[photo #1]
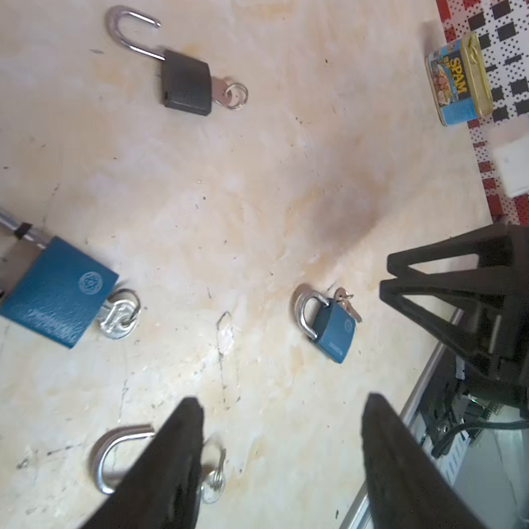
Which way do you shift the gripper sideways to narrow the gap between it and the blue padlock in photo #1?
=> right
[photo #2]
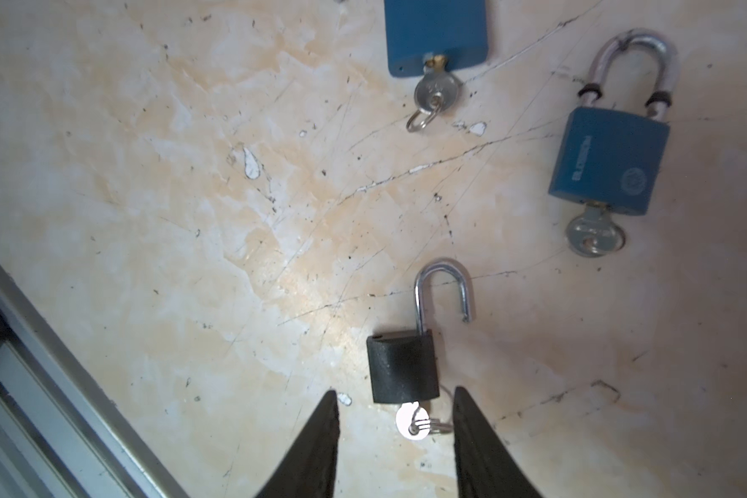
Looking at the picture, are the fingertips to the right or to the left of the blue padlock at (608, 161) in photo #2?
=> left
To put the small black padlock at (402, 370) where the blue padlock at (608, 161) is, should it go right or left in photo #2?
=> right
